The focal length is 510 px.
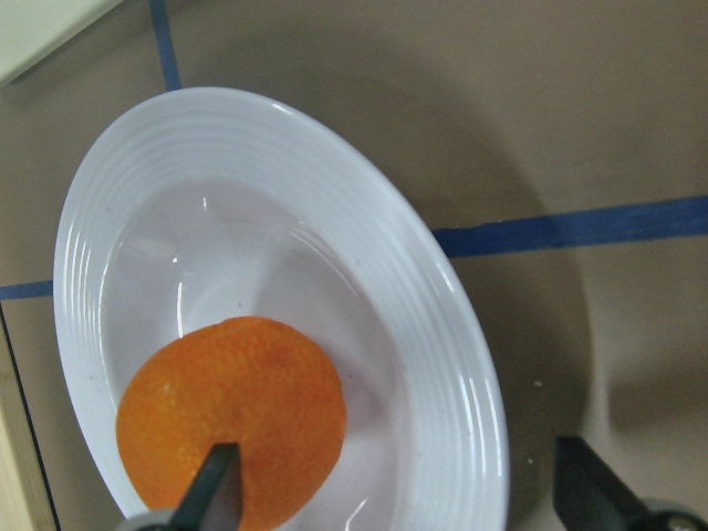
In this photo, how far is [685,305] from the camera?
0.130 meters

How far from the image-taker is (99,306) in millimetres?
237

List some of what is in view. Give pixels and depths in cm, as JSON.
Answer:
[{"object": "orange", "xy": [230, 415], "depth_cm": 14.6}, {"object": "round plate", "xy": [443, 333], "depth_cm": 13.6}]

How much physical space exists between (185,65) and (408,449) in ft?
0.572

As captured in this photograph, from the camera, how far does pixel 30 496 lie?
1.280ft

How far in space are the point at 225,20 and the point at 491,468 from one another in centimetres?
18.1

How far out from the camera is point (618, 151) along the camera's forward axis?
0.132 m

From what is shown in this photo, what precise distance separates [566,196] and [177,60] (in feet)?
0.547

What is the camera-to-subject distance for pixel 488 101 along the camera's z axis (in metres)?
0.147

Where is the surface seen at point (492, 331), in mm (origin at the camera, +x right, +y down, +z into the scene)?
(43, 21, 160)

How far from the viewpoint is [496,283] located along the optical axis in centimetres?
15.7

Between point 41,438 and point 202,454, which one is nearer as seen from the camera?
point 202,454

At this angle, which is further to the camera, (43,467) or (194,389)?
(43,467)

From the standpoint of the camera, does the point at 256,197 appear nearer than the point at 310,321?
Yes

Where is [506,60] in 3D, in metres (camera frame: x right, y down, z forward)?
(0.042, -0.057, 0.143)

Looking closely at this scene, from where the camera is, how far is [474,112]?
150 mm

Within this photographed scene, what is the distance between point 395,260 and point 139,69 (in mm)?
165

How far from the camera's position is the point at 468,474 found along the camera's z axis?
142 mm
